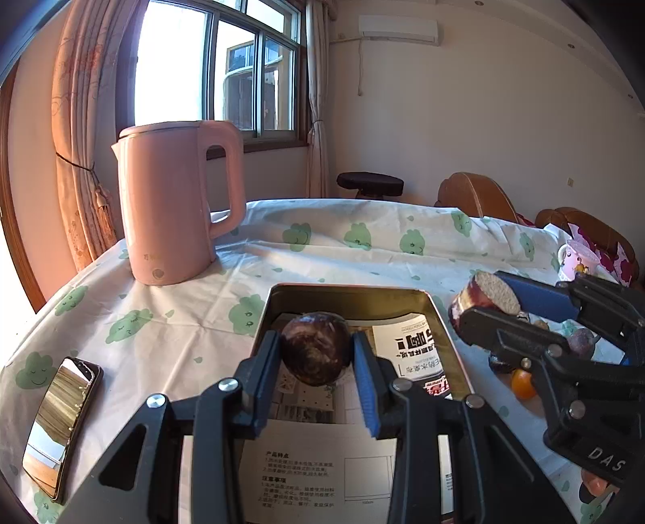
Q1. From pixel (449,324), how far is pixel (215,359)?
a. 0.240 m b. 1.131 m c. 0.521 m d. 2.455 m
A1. a. 0.240 m

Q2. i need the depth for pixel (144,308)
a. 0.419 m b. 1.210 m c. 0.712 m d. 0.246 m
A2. d. 0.246 m

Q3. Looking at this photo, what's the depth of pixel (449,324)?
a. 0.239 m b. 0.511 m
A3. a. 0.239 m

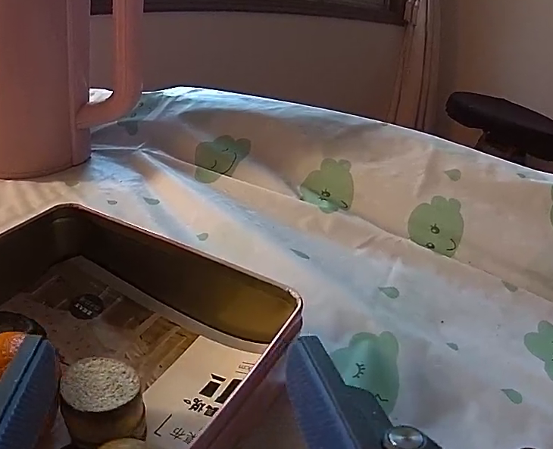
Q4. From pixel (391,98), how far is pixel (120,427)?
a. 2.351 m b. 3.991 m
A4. a. 2.351 m

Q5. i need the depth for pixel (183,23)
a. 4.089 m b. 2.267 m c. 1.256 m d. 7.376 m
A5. c. 1.256 m

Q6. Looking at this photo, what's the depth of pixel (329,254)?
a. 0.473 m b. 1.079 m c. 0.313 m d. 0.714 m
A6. c. 0.313 m

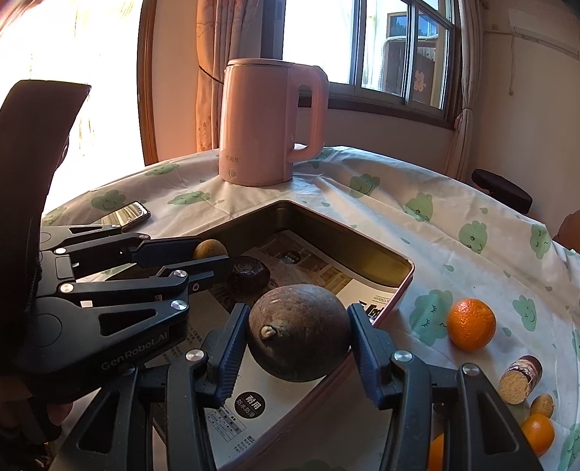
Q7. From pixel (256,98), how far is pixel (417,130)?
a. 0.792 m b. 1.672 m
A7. b. 1.672 m

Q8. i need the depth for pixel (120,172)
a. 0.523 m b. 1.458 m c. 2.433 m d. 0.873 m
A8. d. 0.873 m

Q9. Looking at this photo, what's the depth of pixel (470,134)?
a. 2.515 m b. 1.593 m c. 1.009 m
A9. b. 1.593 m

